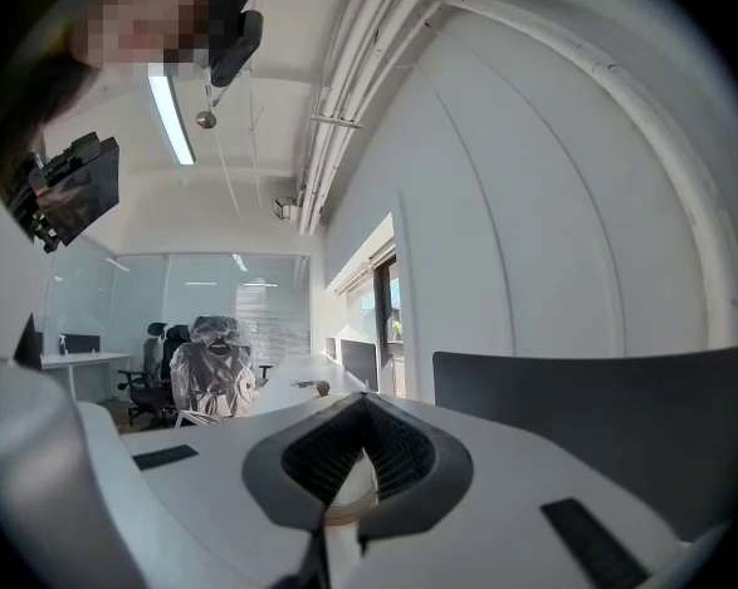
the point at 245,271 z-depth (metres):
2.68
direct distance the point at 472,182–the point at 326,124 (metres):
1.45
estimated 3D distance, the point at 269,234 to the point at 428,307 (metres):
2.99
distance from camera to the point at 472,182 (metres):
0.61
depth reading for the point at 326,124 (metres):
1.29
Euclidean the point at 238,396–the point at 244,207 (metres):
3.00
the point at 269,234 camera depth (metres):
2.88
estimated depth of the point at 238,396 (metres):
1.09
